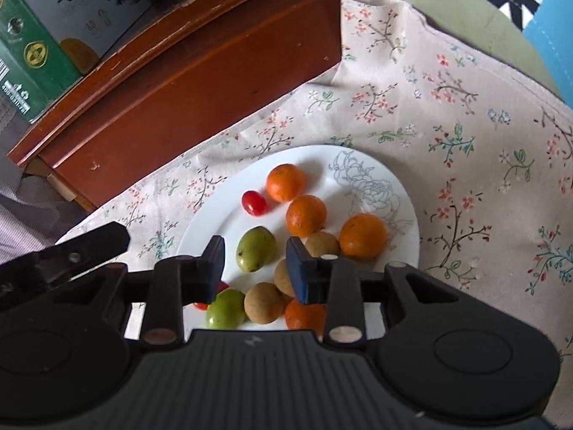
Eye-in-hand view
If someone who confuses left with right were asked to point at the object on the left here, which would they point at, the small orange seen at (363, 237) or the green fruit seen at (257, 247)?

the small orange

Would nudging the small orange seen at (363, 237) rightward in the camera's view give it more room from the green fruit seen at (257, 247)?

yes

